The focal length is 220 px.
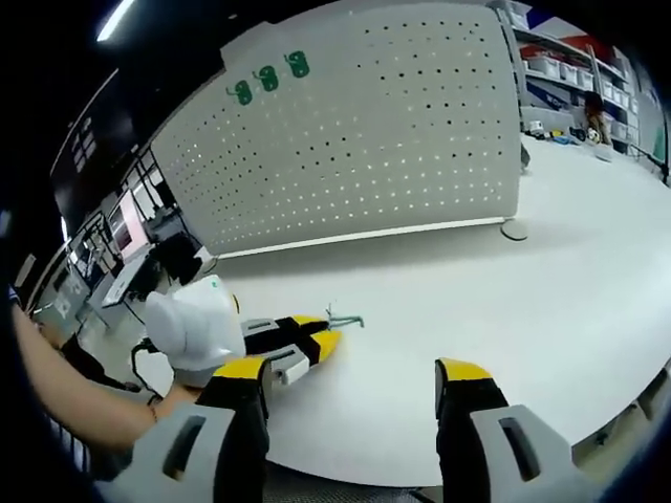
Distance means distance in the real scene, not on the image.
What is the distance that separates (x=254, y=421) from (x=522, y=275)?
322 mm

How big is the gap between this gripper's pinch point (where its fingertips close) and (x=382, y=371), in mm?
104

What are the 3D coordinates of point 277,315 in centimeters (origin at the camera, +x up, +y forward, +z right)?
(-8.7, 31.3, -10.7)

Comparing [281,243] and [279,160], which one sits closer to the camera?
[279,160]

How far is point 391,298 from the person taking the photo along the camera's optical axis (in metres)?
0.280

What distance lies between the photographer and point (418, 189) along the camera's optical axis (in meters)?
0.322

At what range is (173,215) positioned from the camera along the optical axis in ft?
6.778

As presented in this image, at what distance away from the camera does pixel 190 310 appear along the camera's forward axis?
0.374 ft

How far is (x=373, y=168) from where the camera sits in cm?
31.4

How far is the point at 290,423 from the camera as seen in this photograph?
181 mm

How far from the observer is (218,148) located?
321 mm

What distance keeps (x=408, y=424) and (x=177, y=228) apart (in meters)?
2.962

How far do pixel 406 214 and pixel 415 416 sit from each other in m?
0.296

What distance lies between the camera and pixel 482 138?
243 millimetres

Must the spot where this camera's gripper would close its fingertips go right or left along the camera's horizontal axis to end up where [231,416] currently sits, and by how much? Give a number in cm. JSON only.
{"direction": "left", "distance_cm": 5.1}

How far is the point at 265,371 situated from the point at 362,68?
334 mm

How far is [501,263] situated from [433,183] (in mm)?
157

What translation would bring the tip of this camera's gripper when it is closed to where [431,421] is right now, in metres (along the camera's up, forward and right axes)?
(-0.093, 0.023, 0.063)

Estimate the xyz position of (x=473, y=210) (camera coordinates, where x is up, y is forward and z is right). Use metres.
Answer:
(0.079, 0.323, 0.207)

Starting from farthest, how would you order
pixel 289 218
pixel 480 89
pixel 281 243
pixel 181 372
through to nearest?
pixel 281 243 → pixel 289 218 → pixel 480 89 → pixel 181 372

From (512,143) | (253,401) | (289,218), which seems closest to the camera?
(253,401)

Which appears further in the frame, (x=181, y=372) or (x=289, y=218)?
(x=289, y=218)

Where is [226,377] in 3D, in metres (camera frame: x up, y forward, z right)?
(-0.054, 0.078, -0.054)

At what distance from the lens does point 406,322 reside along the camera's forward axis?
0.804 feet

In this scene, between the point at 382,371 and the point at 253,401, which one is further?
the point at 382,371

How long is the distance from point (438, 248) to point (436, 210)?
0.218ft

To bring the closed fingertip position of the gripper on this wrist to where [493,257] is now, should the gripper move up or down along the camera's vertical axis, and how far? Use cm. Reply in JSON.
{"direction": "up", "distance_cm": 5.6}
